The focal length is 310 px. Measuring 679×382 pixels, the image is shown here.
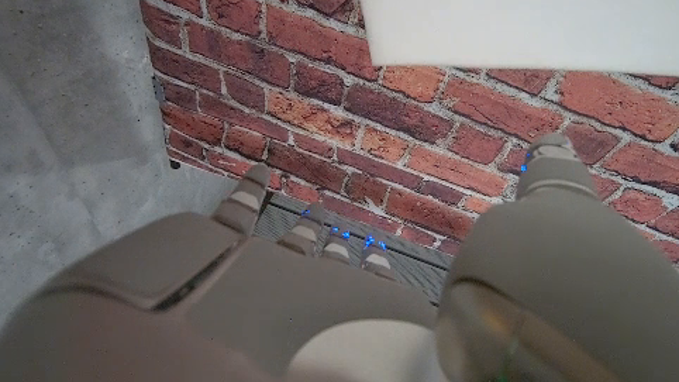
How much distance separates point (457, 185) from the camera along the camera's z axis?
0.596 metres

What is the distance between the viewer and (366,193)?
690 millimetres

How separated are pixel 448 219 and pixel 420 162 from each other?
0.157m

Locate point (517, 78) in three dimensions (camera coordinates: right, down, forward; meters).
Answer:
(0.259, -0.151, 0.428)

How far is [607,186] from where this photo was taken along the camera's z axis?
493mm

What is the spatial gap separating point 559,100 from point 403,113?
0.765 ft

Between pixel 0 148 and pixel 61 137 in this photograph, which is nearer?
pixel 0 148

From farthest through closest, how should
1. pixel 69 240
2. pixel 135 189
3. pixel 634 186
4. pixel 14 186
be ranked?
pixel 135 189 > pixel 69 240 > pixel 14 186 > pixel 634 186

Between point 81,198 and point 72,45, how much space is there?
0.273m

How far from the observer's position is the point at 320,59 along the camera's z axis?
51.6 centimetres

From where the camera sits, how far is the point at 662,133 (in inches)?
16.18

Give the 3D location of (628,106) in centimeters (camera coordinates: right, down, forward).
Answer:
(40.7, -11.0, 40.2)

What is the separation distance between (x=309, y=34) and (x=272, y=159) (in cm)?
29.3

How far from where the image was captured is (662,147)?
1.386ft

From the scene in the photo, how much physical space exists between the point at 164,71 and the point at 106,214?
1.110 ft

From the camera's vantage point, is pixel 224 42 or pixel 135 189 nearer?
pixel 224 42

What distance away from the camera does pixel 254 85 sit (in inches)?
23.46

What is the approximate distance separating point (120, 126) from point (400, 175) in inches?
23.67

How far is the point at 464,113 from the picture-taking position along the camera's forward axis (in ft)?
1.608

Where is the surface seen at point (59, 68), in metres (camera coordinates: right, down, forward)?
(-0.450, -0.185, 0.551)

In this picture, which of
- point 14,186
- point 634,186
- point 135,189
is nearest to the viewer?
point 634,186

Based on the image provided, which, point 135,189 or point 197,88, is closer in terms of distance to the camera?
point 197,88

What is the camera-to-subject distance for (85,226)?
27.93 inches
